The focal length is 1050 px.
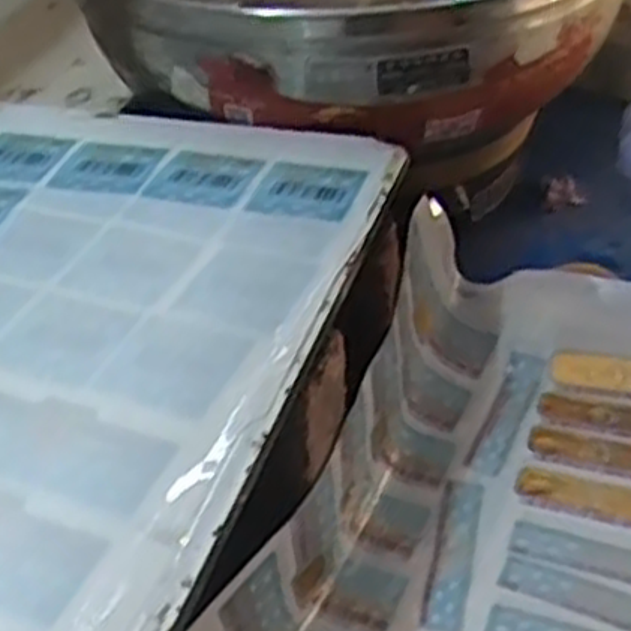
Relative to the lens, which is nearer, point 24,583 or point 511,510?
point 24,583

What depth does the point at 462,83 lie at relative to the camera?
19.30 inches

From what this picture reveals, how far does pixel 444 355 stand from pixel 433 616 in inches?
6.44

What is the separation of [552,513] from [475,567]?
4.8 cm

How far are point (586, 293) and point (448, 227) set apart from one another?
0.085 m

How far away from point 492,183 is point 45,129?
0.885 ft

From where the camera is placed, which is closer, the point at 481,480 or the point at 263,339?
the point at 263,339

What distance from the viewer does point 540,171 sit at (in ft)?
2.261

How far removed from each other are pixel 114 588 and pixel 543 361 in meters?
0.318

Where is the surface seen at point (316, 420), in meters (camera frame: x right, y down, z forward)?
(0.001, 0.040, 0.411)

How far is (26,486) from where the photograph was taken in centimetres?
35.4

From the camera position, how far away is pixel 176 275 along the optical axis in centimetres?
42.8

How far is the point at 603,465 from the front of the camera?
0.520 metres

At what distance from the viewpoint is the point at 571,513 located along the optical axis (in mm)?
496

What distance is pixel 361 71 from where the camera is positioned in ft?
1.579

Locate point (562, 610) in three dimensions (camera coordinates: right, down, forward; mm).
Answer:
(105, 125, 456)

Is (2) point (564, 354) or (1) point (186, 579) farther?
(2) point (564, 354)

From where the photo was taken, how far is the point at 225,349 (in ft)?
1.297

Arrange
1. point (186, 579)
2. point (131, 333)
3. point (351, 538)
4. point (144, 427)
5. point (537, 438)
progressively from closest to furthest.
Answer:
point (186, 579) < point (144, 427) < point (131, 333) < point (351, 538) < point (537, 438)

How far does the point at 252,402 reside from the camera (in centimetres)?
37.3

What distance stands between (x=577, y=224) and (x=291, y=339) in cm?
34.3

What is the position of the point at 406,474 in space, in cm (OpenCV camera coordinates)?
(4.5, 7.7, 52.0)

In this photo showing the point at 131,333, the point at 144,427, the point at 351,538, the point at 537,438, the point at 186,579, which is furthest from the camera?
the point at 537,438
